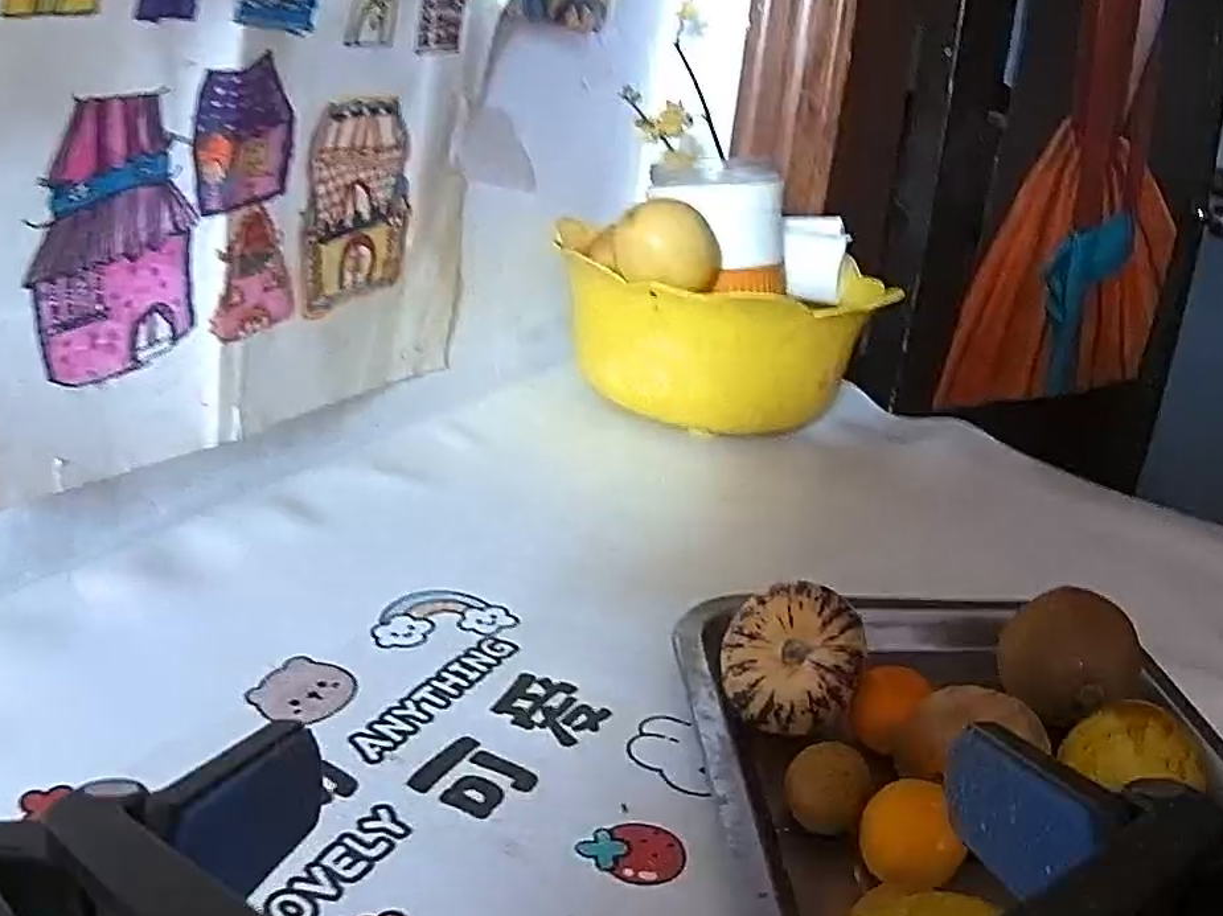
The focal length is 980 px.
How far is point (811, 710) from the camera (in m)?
0.308
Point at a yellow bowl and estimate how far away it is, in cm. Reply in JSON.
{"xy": [704, 357], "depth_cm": 53.1}
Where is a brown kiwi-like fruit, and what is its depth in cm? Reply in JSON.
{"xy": [1070, 654], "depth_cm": 32.5}
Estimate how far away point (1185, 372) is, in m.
1.596
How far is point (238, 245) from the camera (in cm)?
37.5
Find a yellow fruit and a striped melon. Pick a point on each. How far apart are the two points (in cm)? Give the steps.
Yellow fruit: at (664, 245), depth ≈ 49.7 cm
Striped melon: at (792, 657), depth ≈ 31.3 cm
Difference across the image ≈ 18.5 cm
Depth difference = 49.7 − 31.3 = 18.4 cm
Total distance = √(difference across the image² + depth difference²) = √(18.5² + 18.4²) = 26.1 cm
